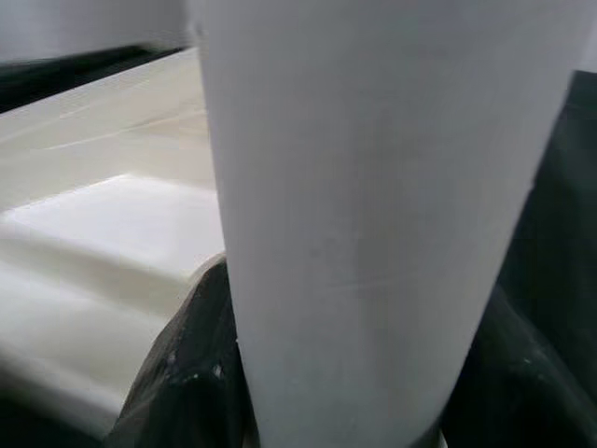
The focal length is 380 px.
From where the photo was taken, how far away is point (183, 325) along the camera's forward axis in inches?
2.36

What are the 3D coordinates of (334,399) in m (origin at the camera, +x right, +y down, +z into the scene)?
(0.005, 0.026, 0.055)

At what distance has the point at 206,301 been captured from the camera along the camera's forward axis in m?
0.063

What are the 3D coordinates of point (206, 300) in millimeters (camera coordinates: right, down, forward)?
(-15, 13, 63)

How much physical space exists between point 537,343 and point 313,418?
0.119 feet

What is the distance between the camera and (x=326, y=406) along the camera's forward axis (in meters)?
0.056

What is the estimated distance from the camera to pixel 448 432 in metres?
0.060

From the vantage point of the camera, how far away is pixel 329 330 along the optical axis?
53 millimetres

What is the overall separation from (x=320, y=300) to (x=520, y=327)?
3.3cm

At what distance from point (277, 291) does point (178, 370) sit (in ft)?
0.063

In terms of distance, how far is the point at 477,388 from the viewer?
0.057 meters

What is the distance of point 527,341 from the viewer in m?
0.057

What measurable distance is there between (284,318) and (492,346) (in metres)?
0.032

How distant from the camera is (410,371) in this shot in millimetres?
54

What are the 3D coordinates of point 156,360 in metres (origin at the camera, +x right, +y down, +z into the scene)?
(-0.022, 0.022, 0.058)

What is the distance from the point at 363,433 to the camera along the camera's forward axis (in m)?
0.056

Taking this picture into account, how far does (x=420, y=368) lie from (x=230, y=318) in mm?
30

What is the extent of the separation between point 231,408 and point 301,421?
11mm
